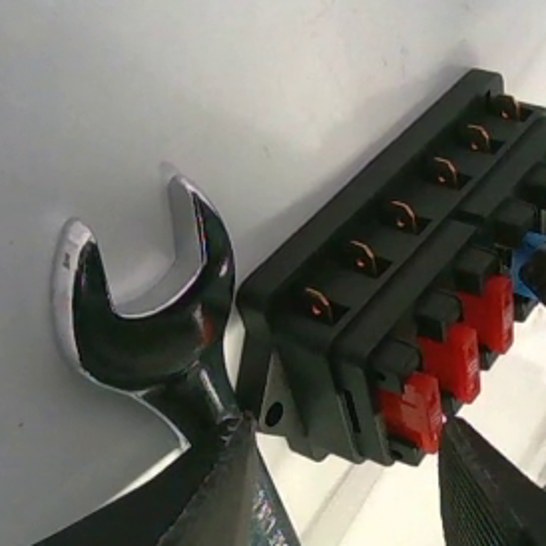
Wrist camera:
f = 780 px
Q1. How long is the black fuse box from one end to the other? Measure in metres.
A1. 0.101 metres.

Q2. Please tell me the depth of the black fuse box as seen from the camera. Measure in metres.
A2. 0.150 metres.

Q3. What's the minimum gripper opening that fits around the black fuse box? Measure in metres.
A3. 0.050 metres.

Q4. Guess how far the silver wrench is from the lens. Measure in metres.
A4. 0.129 metres.

